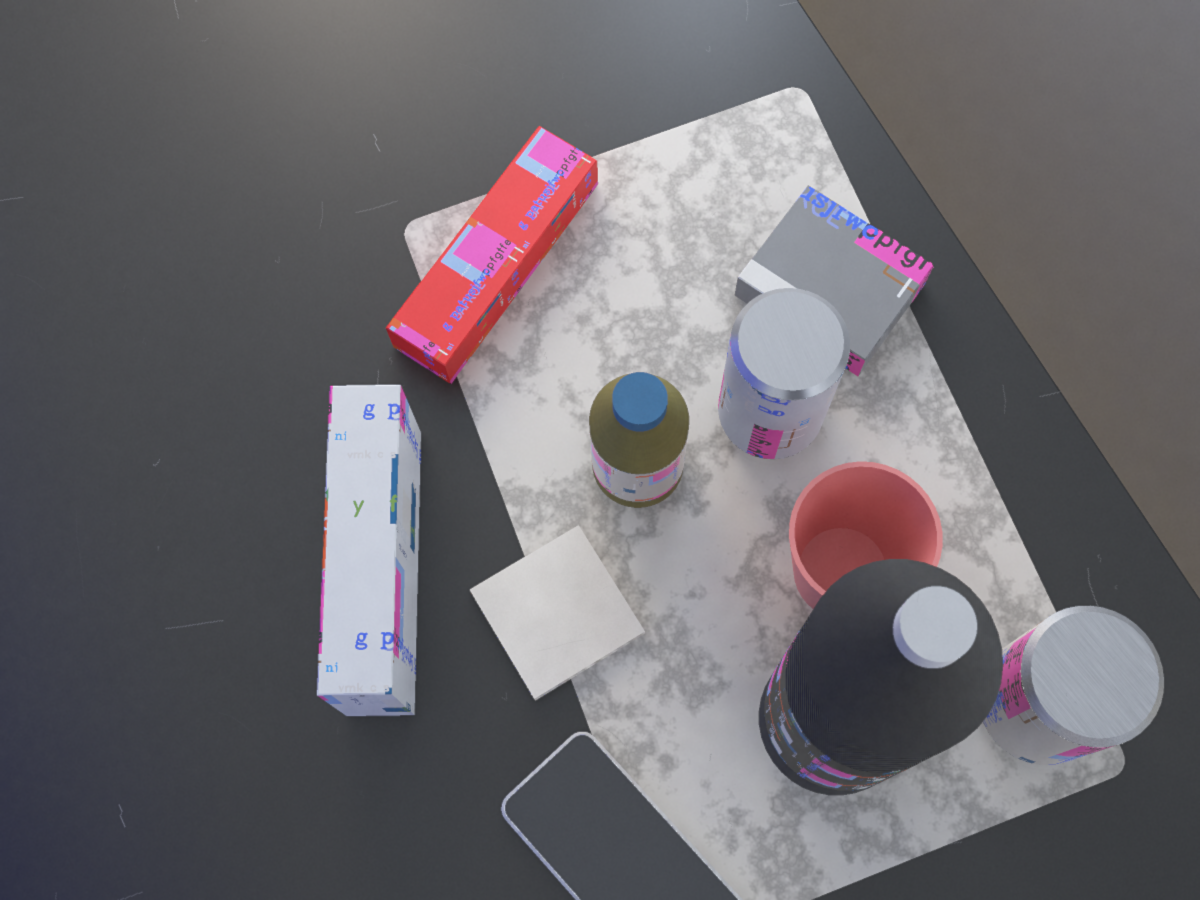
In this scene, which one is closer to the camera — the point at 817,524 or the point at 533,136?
the point at 817,524

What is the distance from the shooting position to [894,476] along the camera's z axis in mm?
836

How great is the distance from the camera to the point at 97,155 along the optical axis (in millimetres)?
1004

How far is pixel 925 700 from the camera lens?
623mm

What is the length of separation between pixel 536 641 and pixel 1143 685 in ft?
1.114

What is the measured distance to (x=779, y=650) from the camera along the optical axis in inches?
35.45

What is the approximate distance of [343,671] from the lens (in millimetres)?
809

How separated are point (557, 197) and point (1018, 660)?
39.8cm

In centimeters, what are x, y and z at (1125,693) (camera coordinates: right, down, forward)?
(27.2, 12.6, 78.1)

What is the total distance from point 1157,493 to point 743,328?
0.929 m

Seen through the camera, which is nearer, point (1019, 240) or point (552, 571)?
point (552, 571)

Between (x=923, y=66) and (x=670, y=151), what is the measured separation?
725 mm

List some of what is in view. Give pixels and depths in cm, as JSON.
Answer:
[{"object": "box", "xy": [839, 270], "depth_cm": 93.8}]

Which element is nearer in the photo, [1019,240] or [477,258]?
[477,258]

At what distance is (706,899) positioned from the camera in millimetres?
852

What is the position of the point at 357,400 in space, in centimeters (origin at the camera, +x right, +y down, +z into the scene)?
(-13.7, -2.8, 85.4)

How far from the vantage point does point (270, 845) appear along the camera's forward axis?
2.863 feet

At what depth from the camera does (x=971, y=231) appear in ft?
5.608
